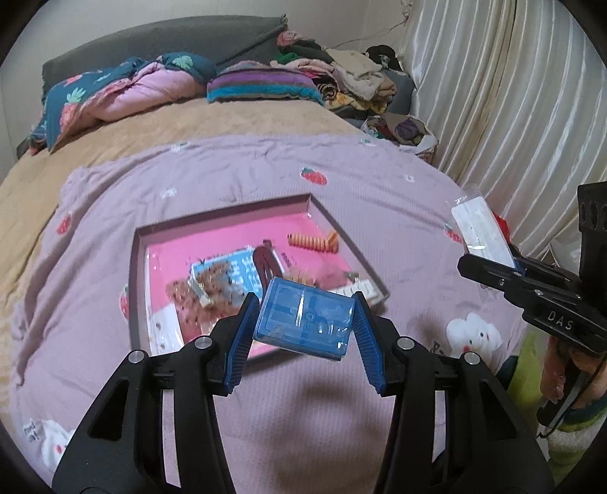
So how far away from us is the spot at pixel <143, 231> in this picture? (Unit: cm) Maybe 29.6 cm.
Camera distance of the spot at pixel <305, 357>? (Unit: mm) I'd estimate 243 mm.
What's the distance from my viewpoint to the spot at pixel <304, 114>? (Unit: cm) Its depth is about 88.8 cm.
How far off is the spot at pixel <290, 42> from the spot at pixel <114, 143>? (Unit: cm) Close to 160.2 cm.
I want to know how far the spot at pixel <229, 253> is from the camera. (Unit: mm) Depth: 328 mm.
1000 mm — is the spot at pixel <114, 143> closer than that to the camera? yes
